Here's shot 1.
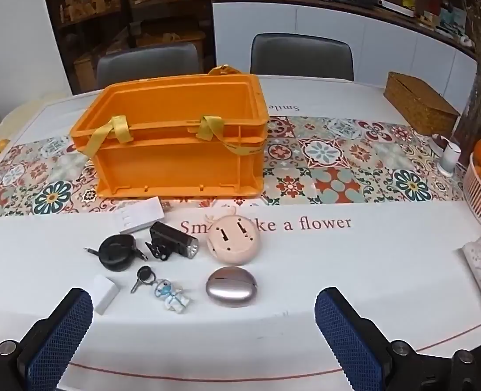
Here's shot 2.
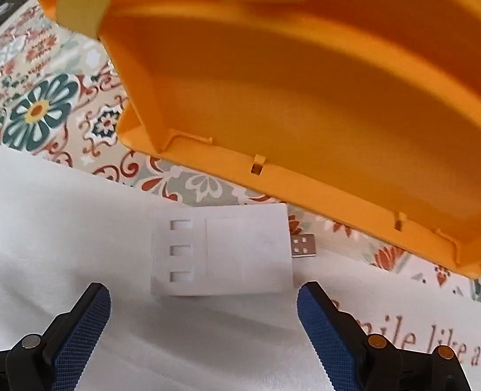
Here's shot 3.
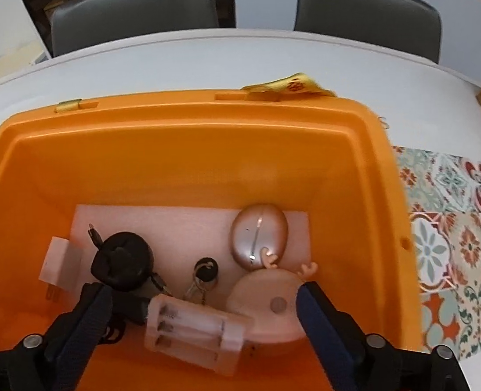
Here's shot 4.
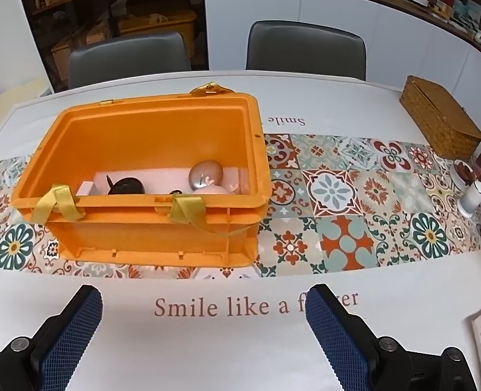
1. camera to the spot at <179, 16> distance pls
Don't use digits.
One hundred eleven centimetres.
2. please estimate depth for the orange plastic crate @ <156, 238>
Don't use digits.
Thirty-one centimetres.
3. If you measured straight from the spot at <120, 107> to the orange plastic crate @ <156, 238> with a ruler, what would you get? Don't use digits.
Twenty centimetres.
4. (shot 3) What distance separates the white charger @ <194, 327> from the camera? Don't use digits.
Eighteen centimetres.
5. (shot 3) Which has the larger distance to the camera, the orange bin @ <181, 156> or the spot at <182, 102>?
The orange bin @ <181, 156>.
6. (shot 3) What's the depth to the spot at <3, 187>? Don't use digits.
Sixteen centimetres.
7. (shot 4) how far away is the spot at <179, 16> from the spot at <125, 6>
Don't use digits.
Forty-three centimetres.
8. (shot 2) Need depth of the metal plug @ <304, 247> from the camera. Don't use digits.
Fourteen centimetres.
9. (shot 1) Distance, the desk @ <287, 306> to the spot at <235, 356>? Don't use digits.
Nine centimetres.
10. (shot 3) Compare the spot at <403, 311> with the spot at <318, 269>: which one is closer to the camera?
The spot at <403, 311>.
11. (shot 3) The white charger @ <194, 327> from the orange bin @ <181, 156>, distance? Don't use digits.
Thirteen centimetres.
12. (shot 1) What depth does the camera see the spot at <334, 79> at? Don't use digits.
Eighty-eight centimetres.
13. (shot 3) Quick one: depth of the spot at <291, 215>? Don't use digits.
Twenty-seven centimetres.
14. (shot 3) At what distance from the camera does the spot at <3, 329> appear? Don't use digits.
Fourteen centimetres.
